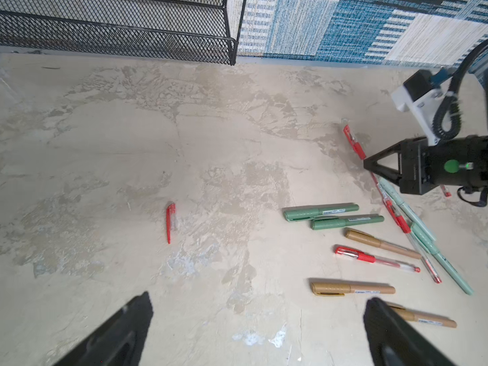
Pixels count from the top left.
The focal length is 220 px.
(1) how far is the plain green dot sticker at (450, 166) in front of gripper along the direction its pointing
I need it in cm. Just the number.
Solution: 18.6
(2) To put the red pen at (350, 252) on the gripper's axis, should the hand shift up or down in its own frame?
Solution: down
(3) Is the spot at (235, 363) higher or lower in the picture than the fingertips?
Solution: lower
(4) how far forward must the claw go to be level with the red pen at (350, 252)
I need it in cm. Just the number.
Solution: 20.3
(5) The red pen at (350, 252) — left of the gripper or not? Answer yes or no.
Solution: no
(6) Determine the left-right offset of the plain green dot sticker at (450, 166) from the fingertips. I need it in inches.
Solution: 9.4 to the right
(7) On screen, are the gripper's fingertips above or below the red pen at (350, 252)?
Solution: below
